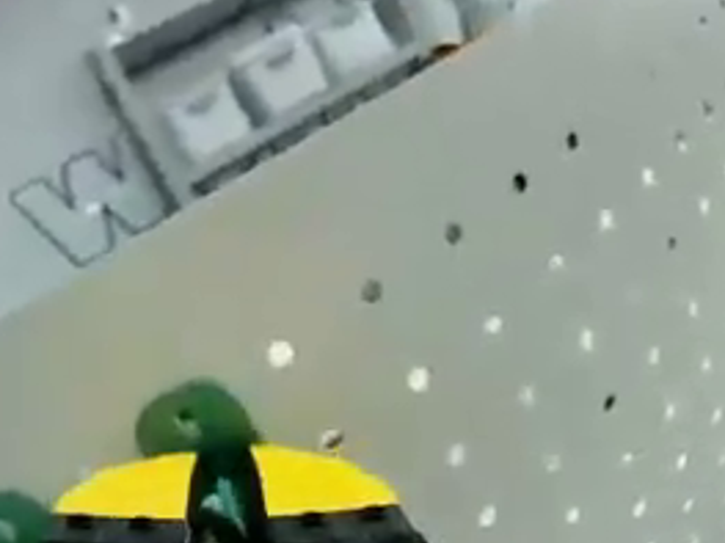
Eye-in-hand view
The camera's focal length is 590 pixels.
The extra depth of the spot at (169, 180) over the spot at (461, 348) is 173.7 centimeters.
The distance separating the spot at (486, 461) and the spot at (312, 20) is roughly 273.2 centimeters.
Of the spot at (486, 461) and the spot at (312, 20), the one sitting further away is the spot at (312, 20).
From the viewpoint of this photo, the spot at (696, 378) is 19.2 centimeters away.
